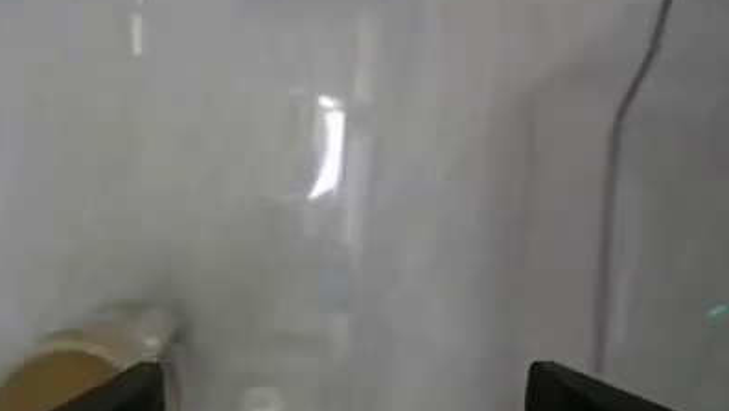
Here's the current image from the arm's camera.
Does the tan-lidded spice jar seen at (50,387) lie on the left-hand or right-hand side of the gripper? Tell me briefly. Left.
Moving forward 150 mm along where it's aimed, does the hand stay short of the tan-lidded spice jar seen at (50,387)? no
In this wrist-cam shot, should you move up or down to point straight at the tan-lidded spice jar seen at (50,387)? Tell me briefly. Down, as the camera sees it.
